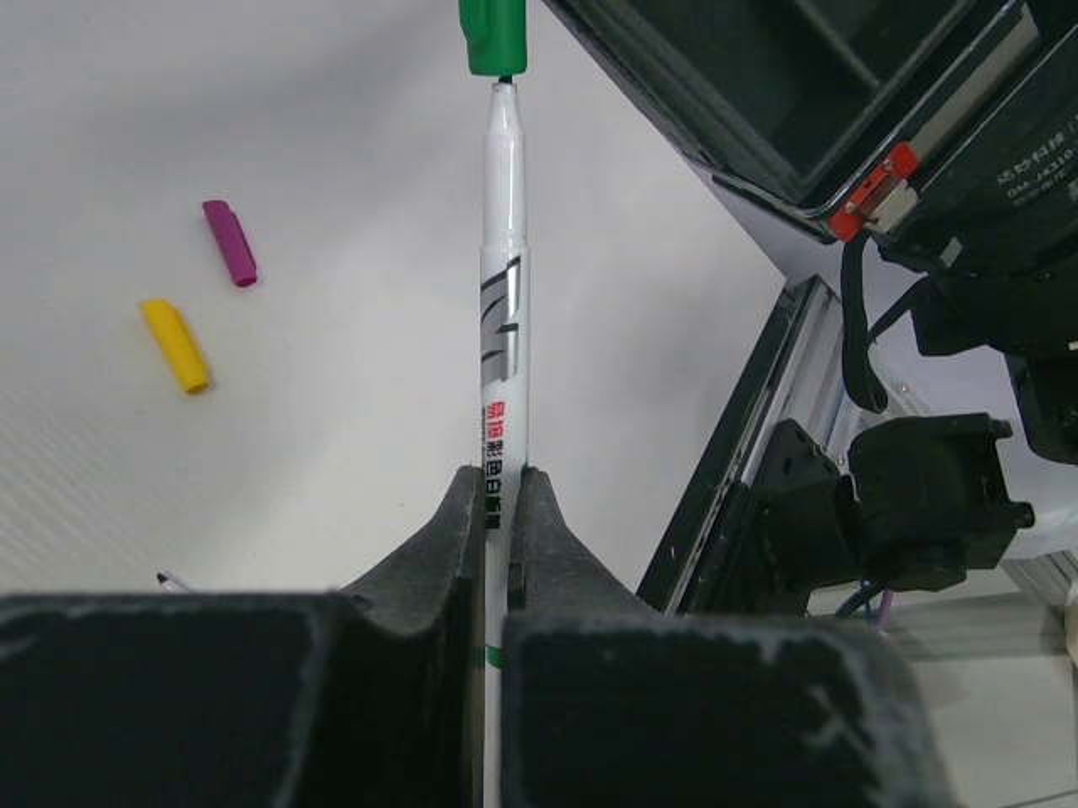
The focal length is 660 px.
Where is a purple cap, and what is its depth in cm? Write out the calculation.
Position in the image: (226, 228)
Edge pixels: (215, 201), (249, 285)
Span in the image = sqrt((249 - 215)**2 + (285 - 201)**2) = 91 px
Real span ~ 4.4 cm
Depth = focal length * real span / span in the image = 660 * 4.4 / 91 = 31.9 cm
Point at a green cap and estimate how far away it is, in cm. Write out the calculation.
Position in the image: (492, 24)
Edge pixels: (465, 38), (524, 38)
Span in the image = 524 - 465 = 59 px
Real span ~ 1.1 cm
Depth = focal length * real span / span in the image = 660 * 1.1 / 59 = 12.3 cm
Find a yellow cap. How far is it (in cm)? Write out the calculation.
Position in the image: (177, 344)
Edge pixels: (156, 300), (201, 391)
Span in the image = sqrt((201 - 156)**2 + (391 - 300)**2) = 102 px
Real span ~ 4.3 cm
Depth = focal length * real span / span in the image = 660 * 4.3 / 102 = 27.8 cm
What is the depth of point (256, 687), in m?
0.032
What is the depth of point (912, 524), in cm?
33.6
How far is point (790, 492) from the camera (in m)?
0.431
